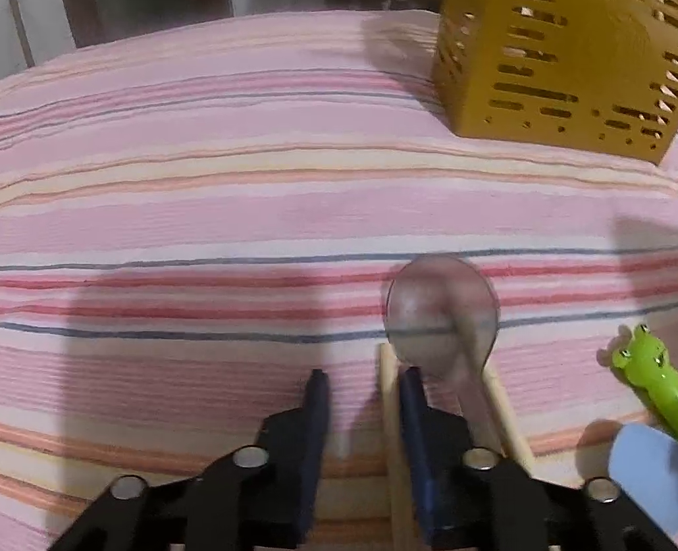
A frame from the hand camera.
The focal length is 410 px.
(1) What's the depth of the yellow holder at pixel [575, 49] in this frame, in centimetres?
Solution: 14.9 centimetres
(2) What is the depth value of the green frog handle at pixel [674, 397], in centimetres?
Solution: 10.1 centimetres
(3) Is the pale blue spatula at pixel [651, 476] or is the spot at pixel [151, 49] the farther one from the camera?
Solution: the spot at pixel [151, 49]
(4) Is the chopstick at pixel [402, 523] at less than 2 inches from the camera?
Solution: no
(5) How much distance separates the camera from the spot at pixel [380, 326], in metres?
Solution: 0.132 metres
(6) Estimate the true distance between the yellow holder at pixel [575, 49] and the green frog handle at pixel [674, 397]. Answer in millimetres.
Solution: 161 millimetres
